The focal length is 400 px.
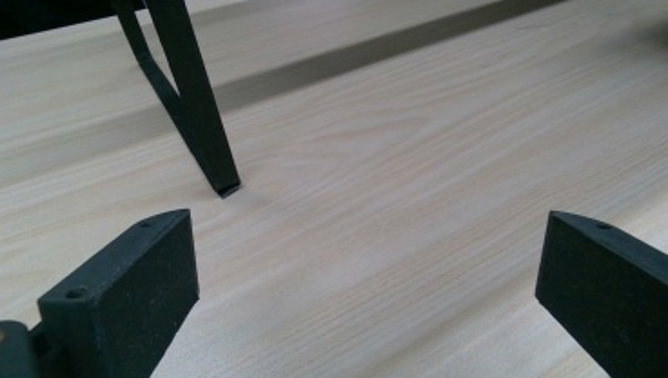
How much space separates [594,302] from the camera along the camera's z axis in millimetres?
83

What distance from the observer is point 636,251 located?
0.257 ft

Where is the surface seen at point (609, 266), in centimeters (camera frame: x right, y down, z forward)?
(5.6, 1.6, 8.0)

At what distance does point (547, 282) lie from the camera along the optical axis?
0.326 feet

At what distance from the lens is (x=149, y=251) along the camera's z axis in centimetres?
7.5

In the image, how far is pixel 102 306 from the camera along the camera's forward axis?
0.201ft

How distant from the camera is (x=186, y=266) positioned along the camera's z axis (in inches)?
3.54

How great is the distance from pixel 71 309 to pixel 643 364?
0.330 feet

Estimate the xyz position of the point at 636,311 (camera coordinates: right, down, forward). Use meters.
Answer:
(0.057, 0.023, 0.074)

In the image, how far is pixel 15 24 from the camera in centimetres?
167.2

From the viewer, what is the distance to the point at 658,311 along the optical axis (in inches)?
2.75

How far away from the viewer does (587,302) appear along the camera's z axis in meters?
0.09

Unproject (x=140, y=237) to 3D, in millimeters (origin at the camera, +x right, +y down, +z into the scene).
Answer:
(-40, 10, 80)
